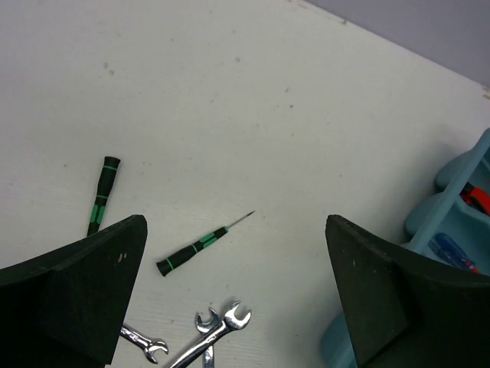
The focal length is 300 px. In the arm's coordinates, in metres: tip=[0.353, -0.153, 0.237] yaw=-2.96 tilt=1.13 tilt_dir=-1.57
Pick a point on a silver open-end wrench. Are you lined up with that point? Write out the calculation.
Silver open-end wrench: pixel (203, 327)
Going straight down, the gripper lands at: (172, 238)
Gap right in the picture ≈ 0.041 m
Gap up in the picture ≈ -0.106 m
Picture right, in the arm's axes = (cos(yaw), sin(yaw)) = (cos(-2.96), sin(-2.96)) = (-0.984, -0.181)
Picture up, in the arm's axes = (-sin(yaw), cos(yaw)) = (0.181, -0.984)
Move = gap right × picture right + gap up × picture up = 0.041 × (-0.984, -0.181) + (-0.106) × (0.181, -0.984) = (-0.060, 0.097) m
New position = tip + move = (0.353, -0.153) + (-0.060, 0.097) = (0.293, -0.056) m
Distance to move = √((-0.060)² + 0.097²) = 0.114 m
Lined up (within 0.02 m)? 0.114 ≥ 0.02, so no
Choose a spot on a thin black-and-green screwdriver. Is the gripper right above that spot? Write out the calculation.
Thin black-and-green screwdriver: pixel (186, 253)
Going straight down, the gripper lands at: (172, 238)
Gap right in the picture ≈ 0.016 m
Gap up in the picture ≈ -0.017 m
Picture right, in the arm's axes = (cos(yaw), sin(yaw)) = (cos(-2.96), sin(-2.96)) = (-0.984, -0.181)
Picture up, in the arm's axes = (-sin(yaw), cos(yaw)) = (0.181, -0.984)
Move = gap right × picture right + gap up × picture up = 0.016 × (-0.984, -0.181) + (-0.017) × (0.181, -0.984) = (-0.019, 0.014) m
New position = tip + move = (0.353, -0.153) + (-0.019, 0.014) = (0.334, -0.139) m
Distance to move = √((-0.019)² + 0.014²) = 0.024 m
Lined up (within 0.02 m)? 0.024 ≥ 0.02, so no
